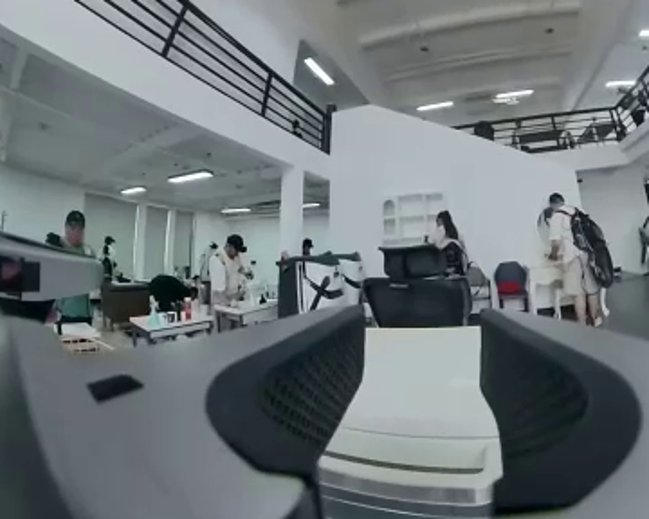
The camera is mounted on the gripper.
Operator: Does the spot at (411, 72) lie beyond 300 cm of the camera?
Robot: yes
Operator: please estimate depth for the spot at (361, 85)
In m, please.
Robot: About 5.993 m.
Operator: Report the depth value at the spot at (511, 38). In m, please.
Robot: Estimated at 4.023 m.
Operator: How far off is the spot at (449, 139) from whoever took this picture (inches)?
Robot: That's 142.3 in.
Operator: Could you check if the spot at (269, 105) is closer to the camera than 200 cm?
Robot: no
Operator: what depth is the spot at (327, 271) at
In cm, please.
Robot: About 352.6 cm from the camera.
